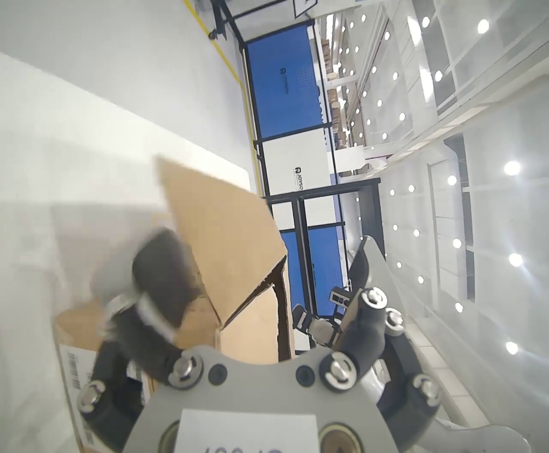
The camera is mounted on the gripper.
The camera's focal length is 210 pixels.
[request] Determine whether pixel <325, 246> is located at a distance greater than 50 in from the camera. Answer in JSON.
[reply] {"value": true}
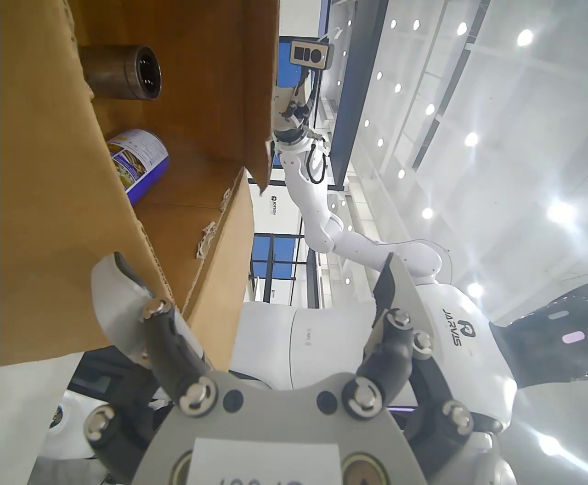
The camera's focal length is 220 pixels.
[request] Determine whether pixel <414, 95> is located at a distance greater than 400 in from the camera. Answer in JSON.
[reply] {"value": false}
